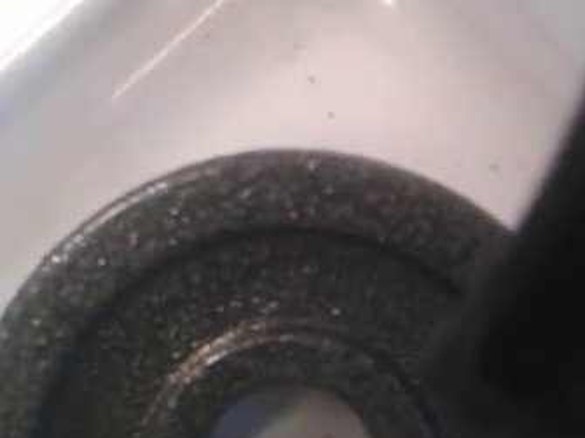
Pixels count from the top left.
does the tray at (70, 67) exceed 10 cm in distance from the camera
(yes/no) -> yes
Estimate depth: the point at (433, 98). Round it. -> I'd say 13 cm.
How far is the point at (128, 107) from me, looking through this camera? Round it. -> 13 cm or so.
